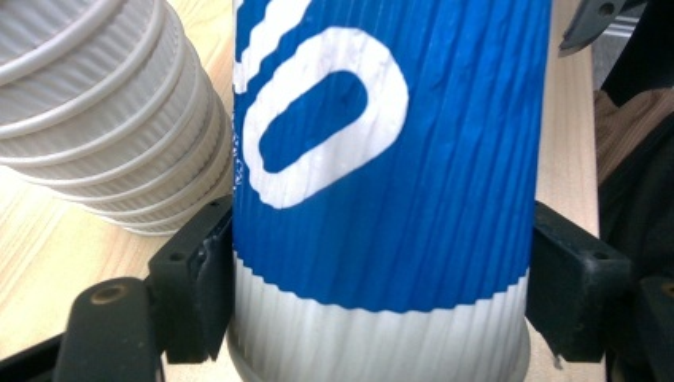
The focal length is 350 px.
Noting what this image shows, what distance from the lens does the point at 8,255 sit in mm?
170

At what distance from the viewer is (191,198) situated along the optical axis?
0.506ft

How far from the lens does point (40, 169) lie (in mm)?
107

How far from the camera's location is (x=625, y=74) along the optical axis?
1.163ft

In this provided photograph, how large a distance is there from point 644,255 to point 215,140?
23.2 centimetres

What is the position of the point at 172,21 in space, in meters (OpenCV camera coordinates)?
(-0.056, -0.057, 0.115)

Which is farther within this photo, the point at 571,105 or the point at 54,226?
the point at 571,105

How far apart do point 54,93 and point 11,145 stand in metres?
0.023

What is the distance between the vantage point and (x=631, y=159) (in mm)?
212

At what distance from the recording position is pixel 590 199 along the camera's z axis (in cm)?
17.5

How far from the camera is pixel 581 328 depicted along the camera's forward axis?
64 mm

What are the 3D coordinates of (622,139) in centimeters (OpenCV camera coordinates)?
(18.8, -3.4, 22.6)

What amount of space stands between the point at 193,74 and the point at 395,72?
0.349 ft

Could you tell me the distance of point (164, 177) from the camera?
132mm

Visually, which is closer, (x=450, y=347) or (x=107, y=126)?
(x=450, y=347)

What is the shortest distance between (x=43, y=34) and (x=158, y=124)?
0.138ft

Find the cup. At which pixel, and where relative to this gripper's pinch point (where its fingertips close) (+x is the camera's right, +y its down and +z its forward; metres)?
(390, 167), offset (-0.002, -0.011, -0.065)

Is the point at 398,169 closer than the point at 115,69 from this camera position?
Yes
